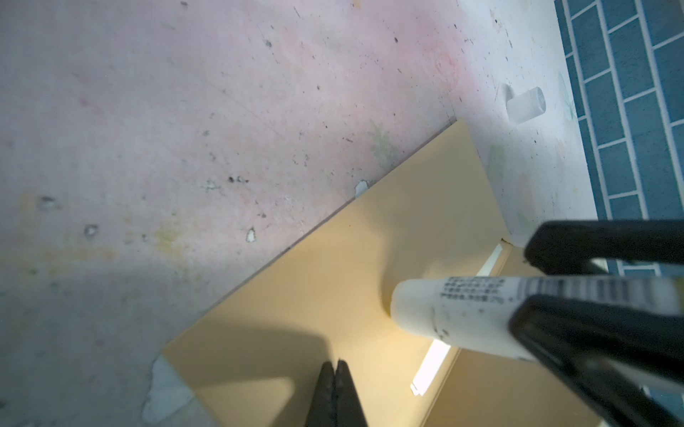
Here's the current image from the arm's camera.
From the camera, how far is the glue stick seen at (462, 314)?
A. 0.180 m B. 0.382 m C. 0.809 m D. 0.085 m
D
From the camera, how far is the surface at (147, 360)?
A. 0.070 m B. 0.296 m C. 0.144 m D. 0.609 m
A
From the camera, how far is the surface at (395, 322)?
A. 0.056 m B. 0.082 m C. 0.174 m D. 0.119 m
D
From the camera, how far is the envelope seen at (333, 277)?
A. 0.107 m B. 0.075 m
A
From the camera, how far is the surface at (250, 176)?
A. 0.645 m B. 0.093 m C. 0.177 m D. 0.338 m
B
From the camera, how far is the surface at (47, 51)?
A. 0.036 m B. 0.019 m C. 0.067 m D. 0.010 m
C
